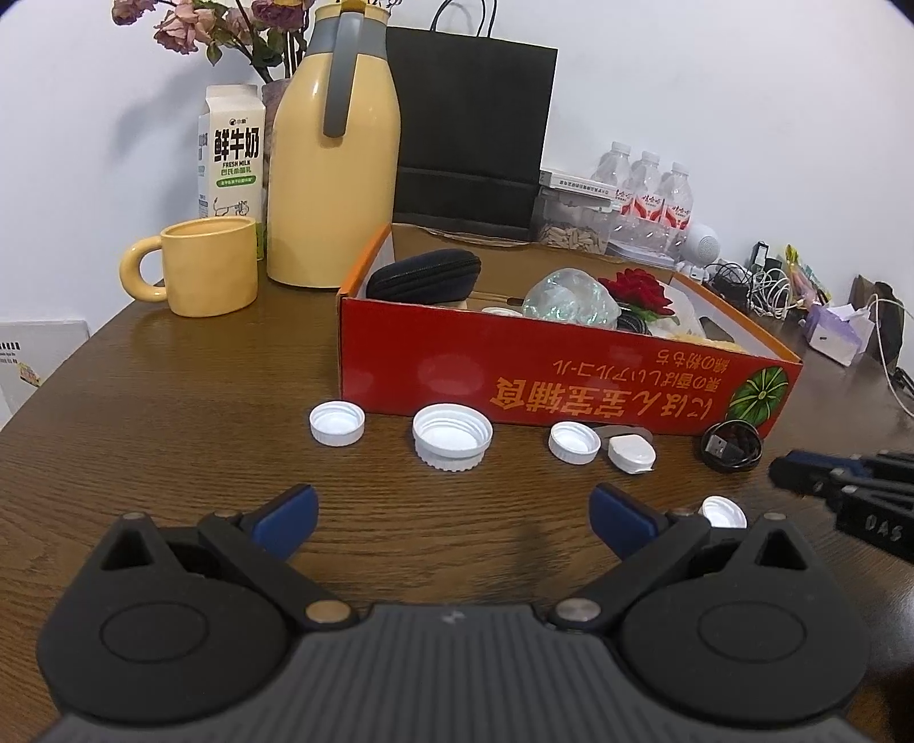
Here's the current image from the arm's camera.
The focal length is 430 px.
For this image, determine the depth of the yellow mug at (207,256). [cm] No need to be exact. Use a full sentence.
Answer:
Looking through the camera, the yellow mug at (207,256) is about 31 centimetres away.
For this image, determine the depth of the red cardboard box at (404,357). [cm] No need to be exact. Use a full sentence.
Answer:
Looking through the camera, the red cardboard box at (404,357) is about 23 centimetres away.
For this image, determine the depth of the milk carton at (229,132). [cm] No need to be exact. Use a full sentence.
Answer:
Looking through the camera, the milk carton at (229,132) is about 38 centimetres away.
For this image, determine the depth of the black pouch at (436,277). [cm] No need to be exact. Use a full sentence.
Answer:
Looking through the camera, the black pouch at (436,277) is about 27 centimetres away.
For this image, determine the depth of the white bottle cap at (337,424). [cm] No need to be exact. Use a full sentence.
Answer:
Looking through the camera, the white bottle cap at (337,424) is about 22 centimetres away.
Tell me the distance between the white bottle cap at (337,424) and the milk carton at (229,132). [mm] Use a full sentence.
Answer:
The real-world distance between the white bottle cap at (337,424) and the milk carton at (229,132) is approximately 407 millimetres.
